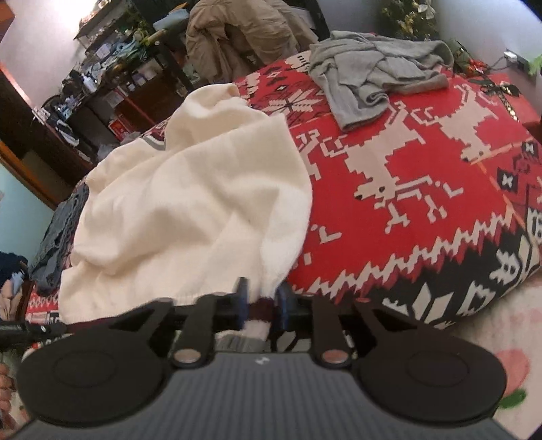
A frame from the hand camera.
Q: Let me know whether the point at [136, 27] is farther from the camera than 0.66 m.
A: yes
